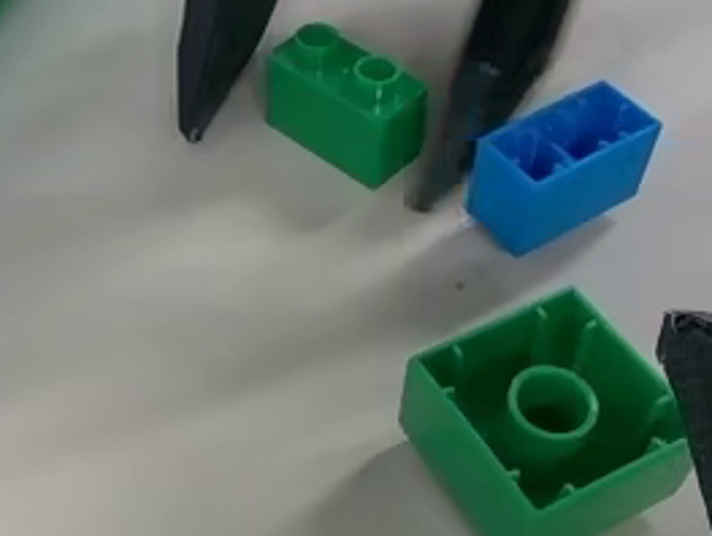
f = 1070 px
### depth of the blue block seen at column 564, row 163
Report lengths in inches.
8 in.

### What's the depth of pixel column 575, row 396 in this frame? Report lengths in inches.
6 in.

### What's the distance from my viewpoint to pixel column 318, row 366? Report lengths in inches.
8 in.

